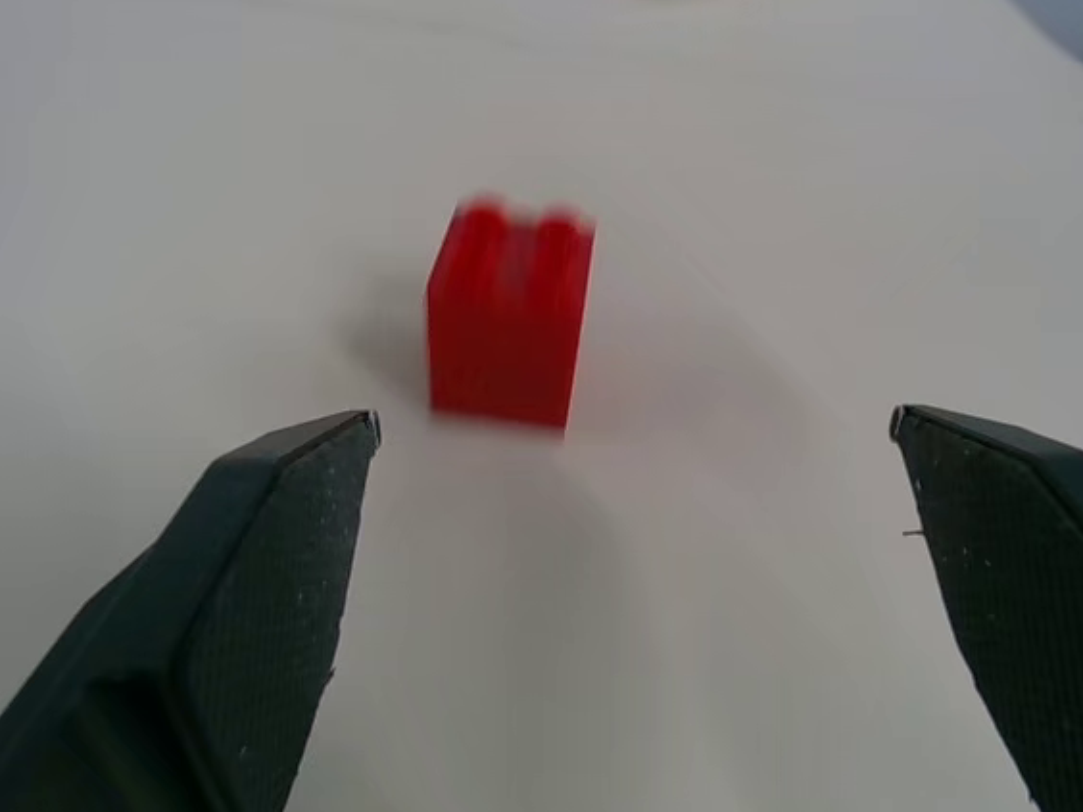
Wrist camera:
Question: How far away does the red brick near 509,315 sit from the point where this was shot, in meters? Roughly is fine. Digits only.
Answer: 0.15

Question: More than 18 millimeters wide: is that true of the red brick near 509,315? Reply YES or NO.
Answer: YES

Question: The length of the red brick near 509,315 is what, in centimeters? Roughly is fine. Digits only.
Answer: 4

